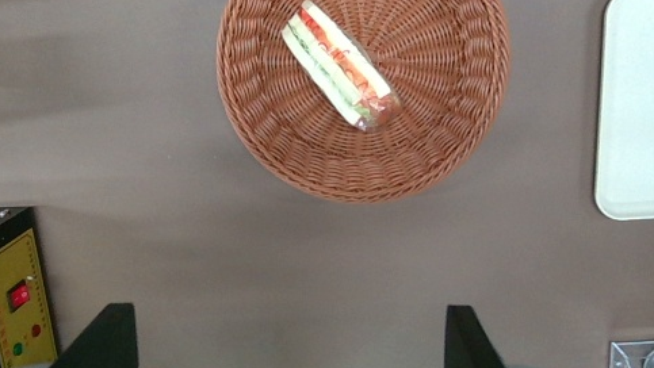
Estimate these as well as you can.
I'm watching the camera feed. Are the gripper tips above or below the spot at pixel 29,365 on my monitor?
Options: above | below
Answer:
above
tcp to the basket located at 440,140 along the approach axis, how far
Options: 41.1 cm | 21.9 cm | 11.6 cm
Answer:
41.1 cm
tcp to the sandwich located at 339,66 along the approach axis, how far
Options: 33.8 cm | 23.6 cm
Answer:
33.8 cm
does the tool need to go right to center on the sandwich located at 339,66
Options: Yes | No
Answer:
Yes
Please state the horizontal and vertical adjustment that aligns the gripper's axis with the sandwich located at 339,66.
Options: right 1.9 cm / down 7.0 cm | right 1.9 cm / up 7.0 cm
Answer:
right 1.9 cm / up 7.0 cm
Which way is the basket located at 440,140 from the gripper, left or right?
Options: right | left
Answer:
right
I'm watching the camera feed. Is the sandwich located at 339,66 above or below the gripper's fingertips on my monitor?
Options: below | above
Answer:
above
